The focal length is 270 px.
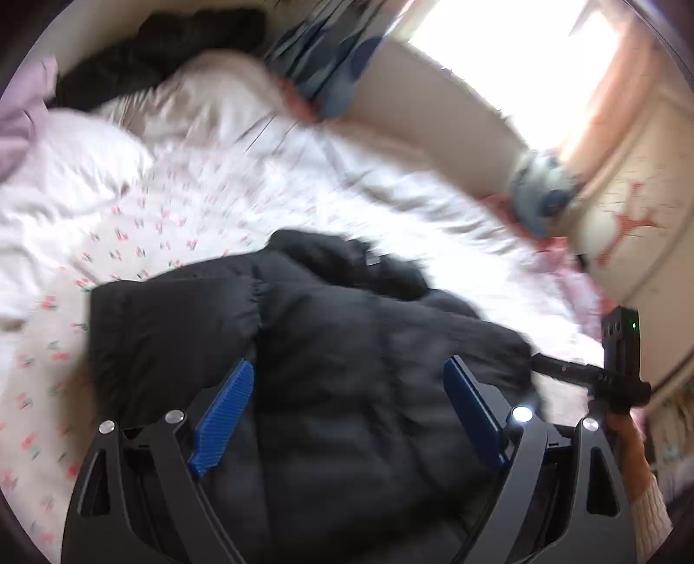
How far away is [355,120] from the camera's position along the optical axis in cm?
78.7

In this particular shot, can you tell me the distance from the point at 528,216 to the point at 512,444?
1.383 meters

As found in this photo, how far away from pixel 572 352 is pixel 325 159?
2.923 ft

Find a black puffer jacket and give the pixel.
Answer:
(330, 347)

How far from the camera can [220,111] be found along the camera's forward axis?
1.302 feet

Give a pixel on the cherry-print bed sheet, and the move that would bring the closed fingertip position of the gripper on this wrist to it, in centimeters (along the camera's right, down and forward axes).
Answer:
(174, 217), offset (-22.1, -12.9, 14.9)

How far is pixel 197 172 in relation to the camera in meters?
0.342

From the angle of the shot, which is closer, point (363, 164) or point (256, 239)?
point (256, 239)

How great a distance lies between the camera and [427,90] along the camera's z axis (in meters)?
0.734

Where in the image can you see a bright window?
(521, 57)

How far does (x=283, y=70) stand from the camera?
56.4 cm

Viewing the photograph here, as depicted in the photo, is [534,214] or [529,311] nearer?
[529,311]

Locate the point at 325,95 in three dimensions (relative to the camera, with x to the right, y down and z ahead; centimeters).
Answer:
(-6.9, -59.4, 65.3)

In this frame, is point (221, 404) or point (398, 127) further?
point (398, 127)

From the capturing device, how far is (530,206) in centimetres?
104.1

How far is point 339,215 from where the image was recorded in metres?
0.476

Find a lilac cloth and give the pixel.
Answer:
[22, 113]

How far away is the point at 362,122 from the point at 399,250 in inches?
23.59

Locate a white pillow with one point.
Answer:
(74, 174)

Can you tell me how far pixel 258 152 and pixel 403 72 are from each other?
643 mm

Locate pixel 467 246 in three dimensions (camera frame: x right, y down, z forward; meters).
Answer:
(0.319, -0.119, 0.658)

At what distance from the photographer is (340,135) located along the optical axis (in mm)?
662
